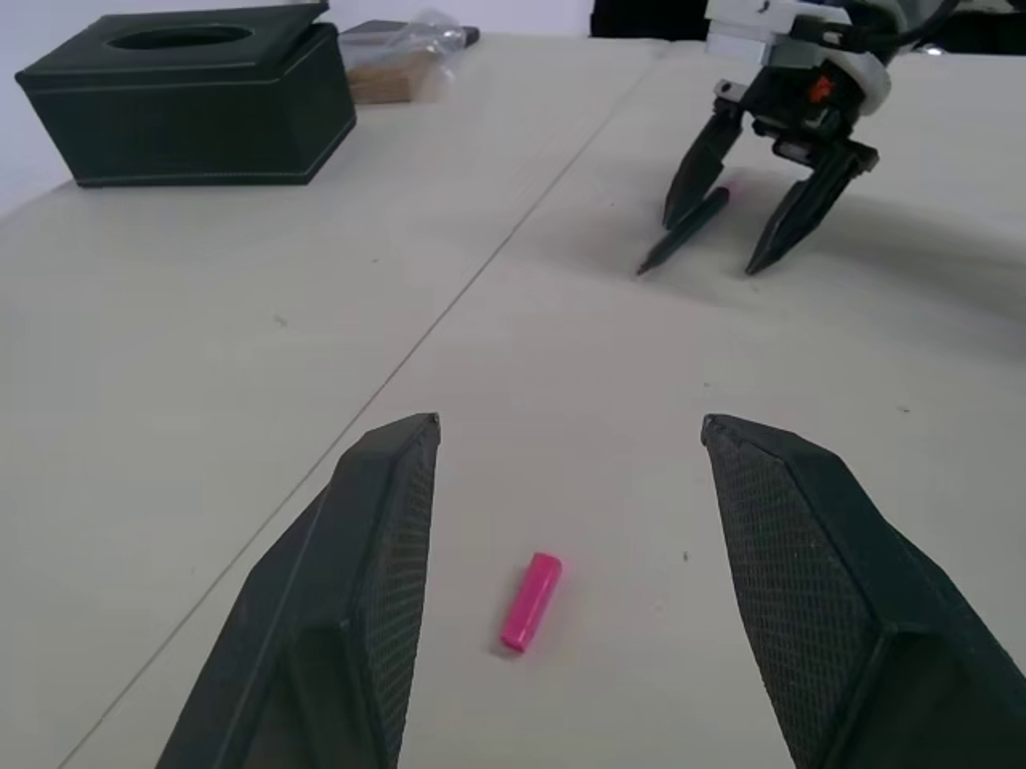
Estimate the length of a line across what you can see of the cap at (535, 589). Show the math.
Actual span ≈ 3.4 cm
Edge pixels: (509, 649), (550, 555)
Span in pixels = √((550 − 509)² + (649 − 555)²) = 103 px
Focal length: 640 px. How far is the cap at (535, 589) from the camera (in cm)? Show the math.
Depth = focal length × actual span ÷ span in pixels = 640 × 3.4 ÷ 103 = 21.1 cm
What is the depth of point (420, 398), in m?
0.29
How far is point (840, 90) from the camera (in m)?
0.30
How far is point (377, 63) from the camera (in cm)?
59.8
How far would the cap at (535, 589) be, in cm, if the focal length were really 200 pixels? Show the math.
Depth = focal length × actual span ÷ span in pixels = 200 × 3.4 ÷ 103 = 6.6 cm
